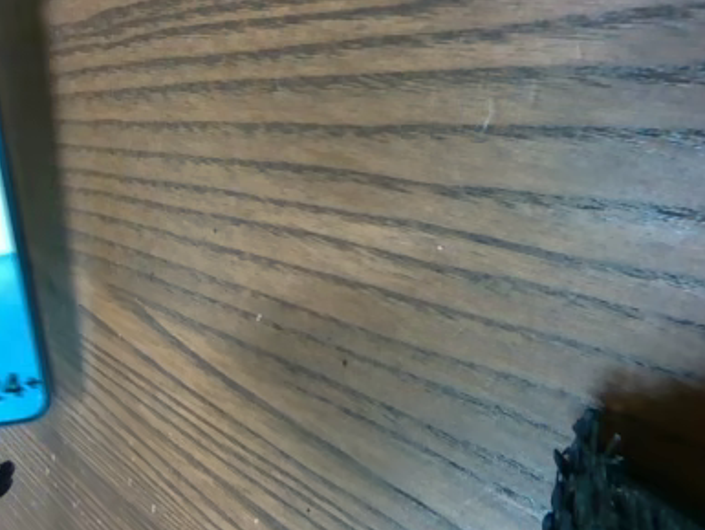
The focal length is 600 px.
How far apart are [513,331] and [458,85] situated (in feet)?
0.143

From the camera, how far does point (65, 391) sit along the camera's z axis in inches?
8.15

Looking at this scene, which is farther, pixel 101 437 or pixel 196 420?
pixel 101 437

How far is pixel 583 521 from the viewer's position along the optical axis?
0.095m

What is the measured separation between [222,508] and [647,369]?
4.67 inches

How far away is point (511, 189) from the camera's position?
10.3 centimetres

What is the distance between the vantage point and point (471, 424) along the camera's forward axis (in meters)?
0.116

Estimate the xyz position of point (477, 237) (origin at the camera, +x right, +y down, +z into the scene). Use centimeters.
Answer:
(2.2, -0.5, 10.8)

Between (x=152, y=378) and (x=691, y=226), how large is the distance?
5.58 inches

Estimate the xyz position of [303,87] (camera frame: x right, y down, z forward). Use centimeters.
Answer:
(-1.0, -3.7, 12.2)

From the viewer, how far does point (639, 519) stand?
3.21 inches

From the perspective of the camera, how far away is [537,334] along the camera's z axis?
0.106m

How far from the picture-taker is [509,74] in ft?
0.326

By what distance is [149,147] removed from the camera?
6.06 inches

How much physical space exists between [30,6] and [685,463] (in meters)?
0.204

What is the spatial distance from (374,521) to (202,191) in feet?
0.285

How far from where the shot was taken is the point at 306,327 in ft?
0.441

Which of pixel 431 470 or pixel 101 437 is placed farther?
pixel 101 437

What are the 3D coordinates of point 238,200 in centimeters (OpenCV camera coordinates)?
(-2.7, -1.5, 13.9)

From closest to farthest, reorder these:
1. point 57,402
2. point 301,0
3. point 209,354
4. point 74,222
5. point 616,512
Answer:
point 616,512 < point 301,0 < point 209,354 < point 74,222 < point 57,402

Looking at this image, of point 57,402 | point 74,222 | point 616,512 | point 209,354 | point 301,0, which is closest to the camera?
point 616,512

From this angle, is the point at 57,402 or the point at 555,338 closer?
the point at 555,338

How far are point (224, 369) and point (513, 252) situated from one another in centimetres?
8.3
